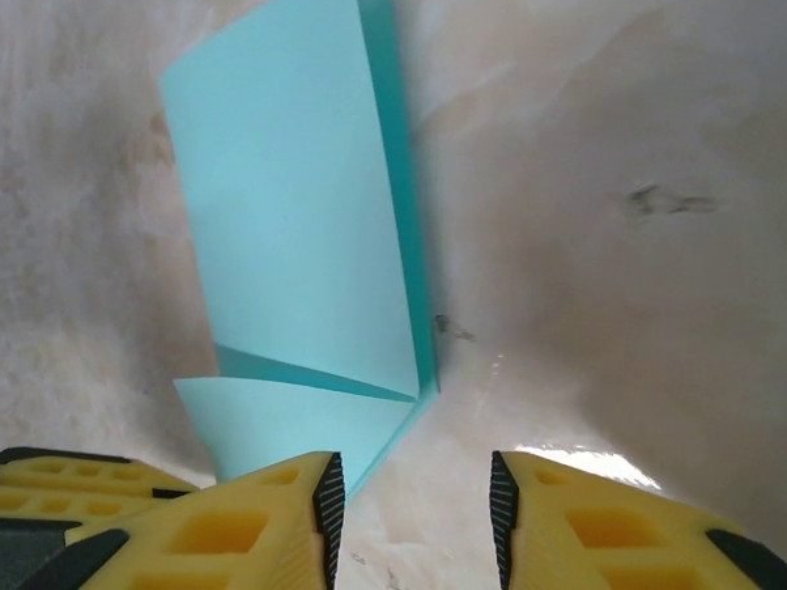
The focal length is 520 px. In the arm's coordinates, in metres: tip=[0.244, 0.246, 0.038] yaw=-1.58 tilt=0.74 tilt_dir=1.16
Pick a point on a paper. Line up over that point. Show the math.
Paper: at (284, 211)
Where the gripper would land: (501, 420)
Offset right in the image ≈ -0.071 m
Offset up in the image ≈ 0.044 m
Image right, in the arm's axes = (cos(yaw), sin(yaw)) = (cos(-1.58), sin(-1.58)) = (-0.009, -1.000)
Image up, in the arm's axes = (-sin(yaw), cos(yaw)) = (1.000, -0.009)
Move = offset right × image right + offset up × image up = -0.071 × (-0.009, -1.000) + 0.044 × (1.000, -0.009) = (0.045, 0.071) m
Target = tip + move = (0.244, 0.246) + (0.045, 0.071) = (0.289, 0.317) m
Length of the move = √(0.045² + 0.071²) = 0.084 m
Already lined up (within 0.02 m)? 0.084 ≥ 0.02, so no
